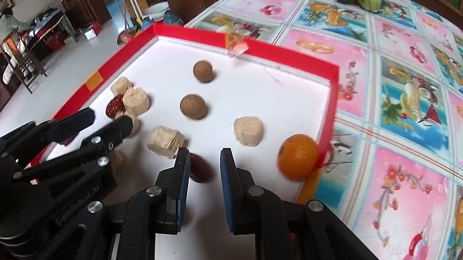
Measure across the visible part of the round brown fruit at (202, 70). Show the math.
Real size ≈ 2.4 cm
Edge pixels: (200, 60), (205, 83)
Size in pixels = √((205 − 200)² + (83 − 60)²) = 24 px
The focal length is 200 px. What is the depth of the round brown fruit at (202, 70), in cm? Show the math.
Depth = focal length × real size ÷ size in pixels = 200 × 2.4 ÷ 24 = 20.0 cm
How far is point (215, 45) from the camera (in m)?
0.241
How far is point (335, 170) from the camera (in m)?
0.125
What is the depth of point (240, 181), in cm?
8.9
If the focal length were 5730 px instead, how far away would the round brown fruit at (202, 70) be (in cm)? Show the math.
Depth = focal length × real size ÷ size in pixels = 5730 × 2.4 ÷ 24 = 573.0 cm
